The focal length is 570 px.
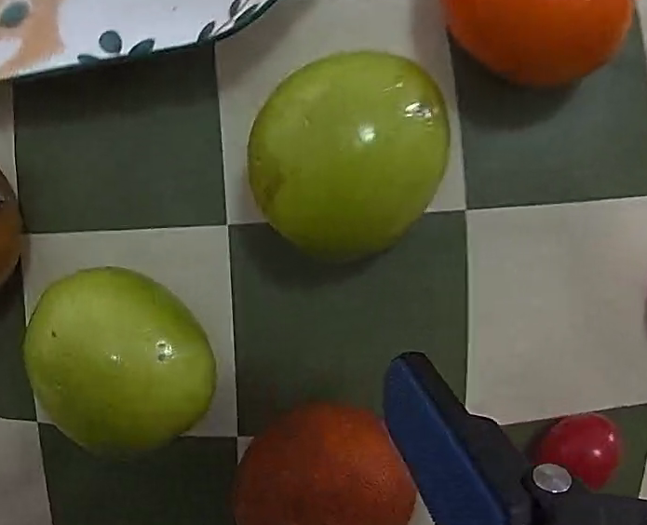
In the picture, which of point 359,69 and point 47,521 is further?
point 47,521

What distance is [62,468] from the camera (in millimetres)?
196

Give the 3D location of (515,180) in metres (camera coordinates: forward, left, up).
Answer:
(0.182, -0.065, 0.025)

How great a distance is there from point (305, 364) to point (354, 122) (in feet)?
0.28

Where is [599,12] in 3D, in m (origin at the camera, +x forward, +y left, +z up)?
(0.135, -0.081, 0.064)

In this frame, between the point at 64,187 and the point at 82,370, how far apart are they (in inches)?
2.97

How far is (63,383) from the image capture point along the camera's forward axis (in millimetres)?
144

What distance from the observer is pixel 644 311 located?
7.28 inches

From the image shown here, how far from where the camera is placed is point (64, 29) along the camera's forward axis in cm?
16.6

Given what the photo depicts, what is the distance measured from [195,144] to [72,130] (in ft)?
0.15

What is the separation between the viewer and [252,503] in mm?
151

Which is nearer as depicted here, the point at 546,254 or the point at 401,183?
the point at 401,183

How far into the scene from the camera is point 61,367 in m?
0.14

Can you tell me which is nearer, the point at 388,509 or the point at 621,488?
the point at 388,509

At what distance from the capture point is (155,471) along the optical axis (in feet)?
0.64

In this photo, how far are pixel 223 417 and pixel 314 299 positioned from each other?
52mm

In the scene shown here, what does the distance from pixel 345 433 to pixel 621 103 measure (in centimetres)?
14.2

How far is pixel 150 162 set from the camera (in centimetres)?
18.4

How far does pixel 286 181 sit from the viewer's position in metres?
0.14

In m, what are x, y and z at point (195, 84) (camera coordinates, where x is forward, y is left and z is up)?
(0.181, 0.041, 0.059)

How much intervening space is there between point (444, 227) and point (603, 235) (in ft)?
0.19
